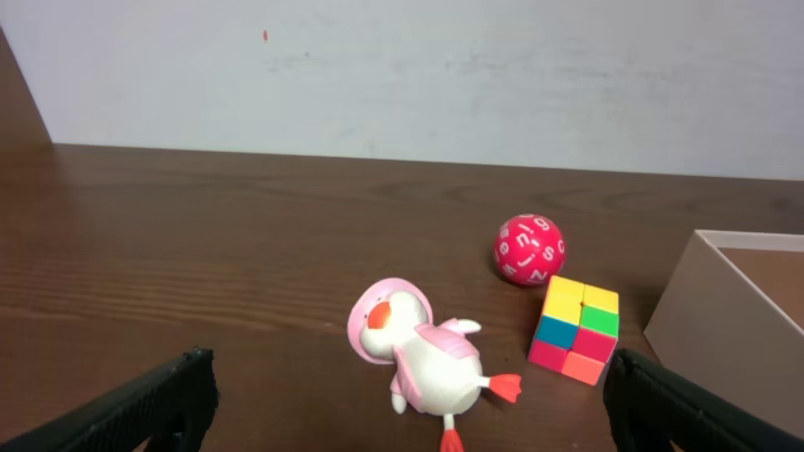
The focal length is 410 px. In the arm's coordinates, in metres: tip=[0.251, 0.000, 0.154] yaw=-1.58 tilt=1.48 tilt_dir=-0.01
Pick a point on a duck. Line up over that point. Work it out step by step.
Duck: at (440, 382)
Spot straight below the gripper: below the image
Gap right in the image ≈ 0.027 m
Gap up in the image ≈ 0.094 m
Image right, in the arm's axes = (cos(yaw), sin(yaw)) = (cos(-1.58), sin(-1.58)) = (-0.009, -1.000)
Image up, in the arm's axes = (-sin(yaw), cos(yaw)) = (1.000, -0.009)
Move = gap right × image right + gap up × image up = 0.027 × (-0.009, -1.000) + 0.094 × (1.000, -0.009) = (0.094, -0.028) m
Goal = tip + move = (0.251, 0.000) + (0.094, -0.028) = (0.345, -0.028) m
Length of the move = √(0.094² + (-0.028)²) = 0.098 m
Lined up to begin with (within 0.02 m)? 0.098 ≥ 0.02, so no
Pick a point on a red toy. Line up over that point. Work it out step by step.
Red toy: at (529, 246)
Spot straight below the gripper: below the image
Gap right in the image ≈ 0.109 m
Gap up in the image ≈ 0.223 m
Image right, in the arm's axes = (cos(yaw), sin(yaw)) = (cos(-1.58), sin(-1.58)) = (-0.009, -1.000)
Image up, in the arm's axes = (-sin(yaw), cos(yaw)) = (1.000, -0.009)
Move = gap right × image right + gap up × image up = 0.109 × (-0.009, -1.000) + 0.223 × (1.000, -0.009) = (0.222, -0.111) m
Goal = tip + move = (0.251, 0.000) + (0.222, -0.111) = (0.473, -0.111) m
Length of the move = √(0.222² + (-0.111)²) = 0.248 m
Lined up to begin with (within 0.02 m)? 0.248 ≥ 0.02, so no
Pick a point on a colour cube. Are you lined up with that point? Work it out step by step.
Colour cube: at (575, 334)
Spot straight below the gripper: below the image
Gap right in the image ≈ 0.121 m
Gap up in the image ≈ 0.133 m
Image right, in the arm's axes = (cos(yaw), sin(yaw)) = (cos(-1.58), sin(-1.58)) = (-0.009, -1.000)
Image up, in the arm's axes = (-sin(yaw), cos(yaw)) = (1.000, -0.009)
Move = gap right × image right + gap up × image up = 0.121 × (-0.009, -1.000) + 0.133 × (1.000, -0.009) = (0.132, -0.122) m
Goal = tip + move = (0.251, 0.000) + (0.132, -0.122) = (0.383, -0.122) m
Length of the move = √(0.132² + (-0.122)²) = 0.180 m
Lined up (within 0.02 m)? 0.180 ≥ 0.02, so no
